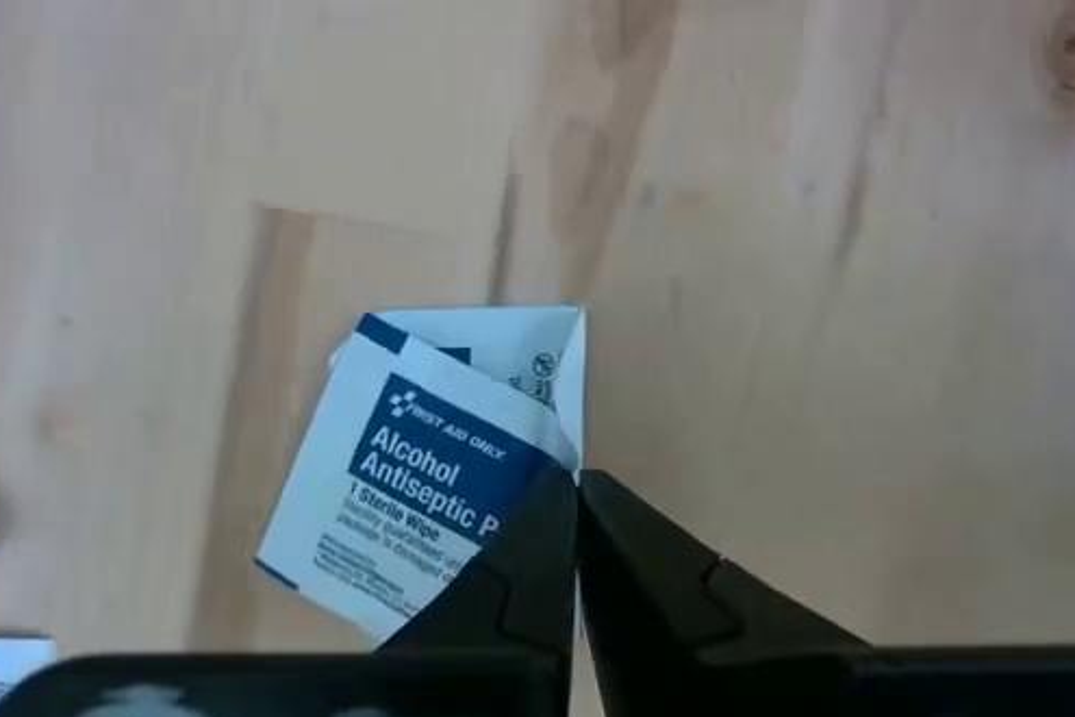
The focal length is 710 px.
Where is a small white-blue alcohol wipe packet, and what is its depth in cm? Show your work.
Pixel: (431, 444)
Edges: (314, 600), (484, 374)
Size in the image = √((484 − 314)² + (600 − 374)²) = 283 px
True size ≈ 4.9 cm
Distance = focal length × true size ÷ size in the image = 710 × 4.9 ÷ 283 = 12.3 cm
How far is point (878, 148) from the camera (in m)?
0.113
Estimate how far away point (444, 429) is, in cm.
11.8
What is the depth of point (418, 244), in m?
0.122
